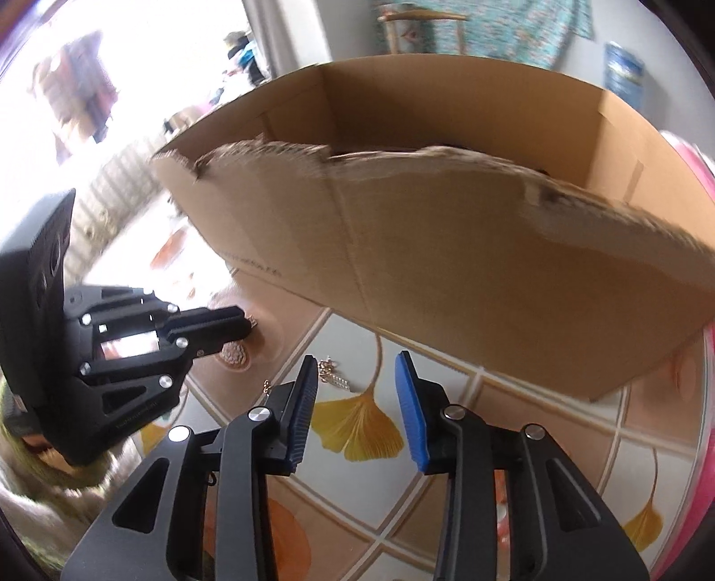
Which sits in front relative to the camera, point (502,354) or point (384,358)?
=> Point (502,354), by the look of it.
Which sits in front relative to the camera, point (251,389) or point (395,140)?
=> Point (251,389), by the look of it.
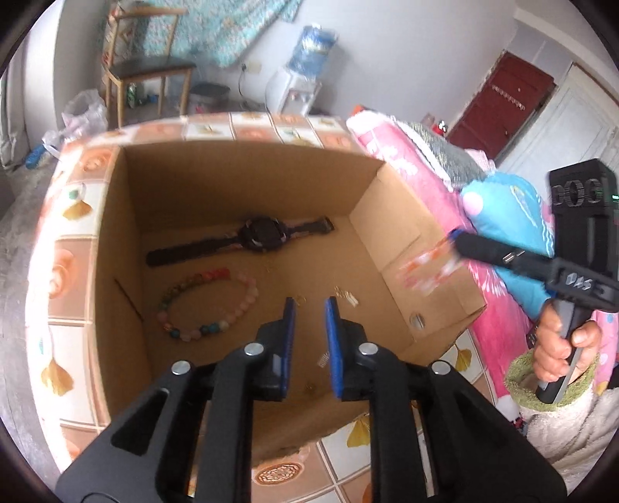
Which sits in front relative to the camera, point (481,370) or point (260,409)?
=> Point (260,409), by the look of it.
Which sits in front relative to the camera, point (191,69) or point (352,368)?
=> Point (352,368), by the look of it.
